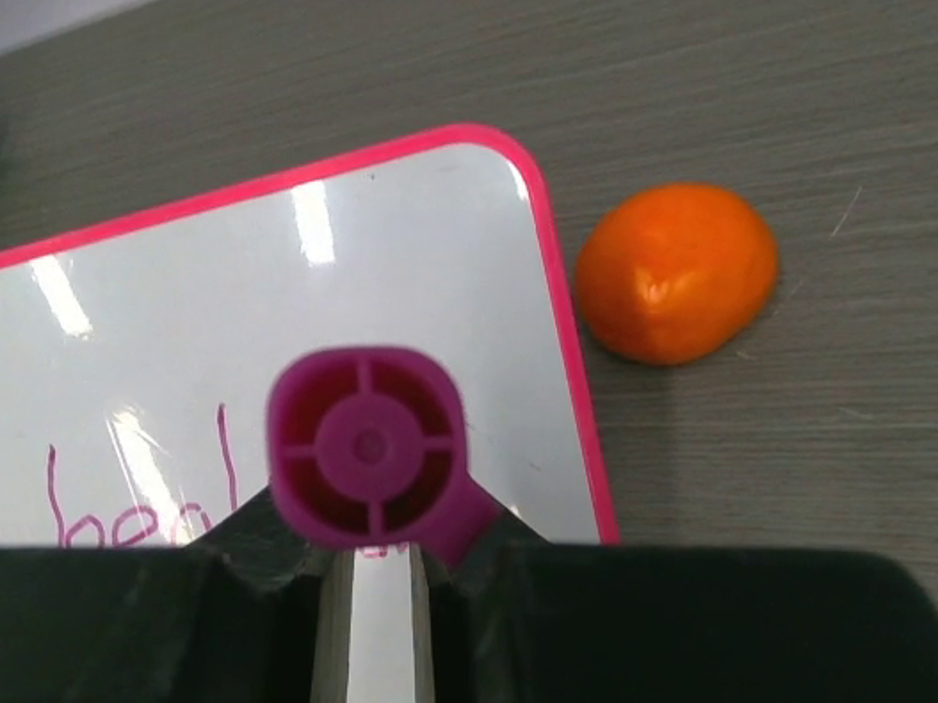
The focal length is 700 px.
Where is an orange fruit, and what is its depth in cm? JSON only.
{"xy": [675, 271], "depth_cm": 27.8}
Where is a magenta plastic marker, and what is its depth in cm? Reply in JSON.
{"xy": [367, 445], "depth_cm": 6.4}
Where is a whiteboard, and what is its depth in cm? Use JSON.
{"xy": [56, 392], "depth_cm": 25.1}
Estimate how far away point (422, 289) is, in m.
0.22
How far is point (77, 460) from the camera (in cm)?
25.3
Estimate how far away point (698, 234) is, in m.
0.28
